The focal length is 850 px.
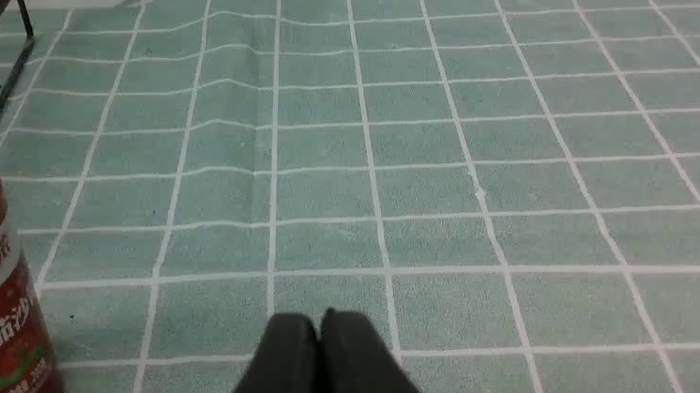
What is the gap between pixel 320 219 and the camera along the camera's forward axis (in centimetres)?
38.7

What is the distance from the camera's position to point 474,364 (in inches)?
12.68

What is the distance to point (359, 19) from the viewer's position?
0.547m

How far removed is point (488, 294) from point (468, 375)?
44 mm

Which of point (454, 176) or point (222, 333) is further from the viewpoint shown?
point (454, 176)

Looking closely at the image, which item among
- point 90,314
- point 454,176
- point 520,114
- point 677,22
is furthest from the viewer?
point 677,22

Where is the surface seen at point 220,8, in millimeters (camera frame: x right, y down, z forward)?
(-83, -121, 541)

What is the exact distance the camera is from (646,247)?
1.226ft

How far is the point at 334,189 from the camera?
405mm

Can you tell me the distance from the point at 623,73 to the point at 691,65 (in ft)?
0.133

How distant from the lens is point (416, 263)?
1.198 feet

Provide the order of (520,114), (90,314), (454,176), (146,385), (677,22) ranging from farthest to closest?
1. (677,22)
2. (520,114)
3. (454,176)
4. (90,314)
5. (146,385)

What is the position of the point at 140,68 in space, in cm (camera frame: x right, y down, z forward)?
(-12.5, -7.6, 49.8)

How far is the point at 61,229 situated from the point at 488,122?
0.729ft

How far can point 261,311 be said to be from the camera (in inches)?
13.47

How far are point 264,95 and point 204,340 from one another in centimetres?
18.2

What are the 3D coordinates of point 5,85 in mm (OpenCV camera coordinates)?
(-199, -64, 478)

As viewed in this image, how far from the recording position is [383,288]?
35.2 cm

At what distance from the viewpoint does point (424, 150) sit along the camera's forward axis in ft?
1.414

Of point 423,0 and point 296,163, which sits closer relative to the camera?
point 296,163

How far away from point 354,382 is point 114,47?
1.524ft

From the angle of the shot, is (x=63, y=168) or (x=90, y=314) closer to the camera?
(x=90, y=314)
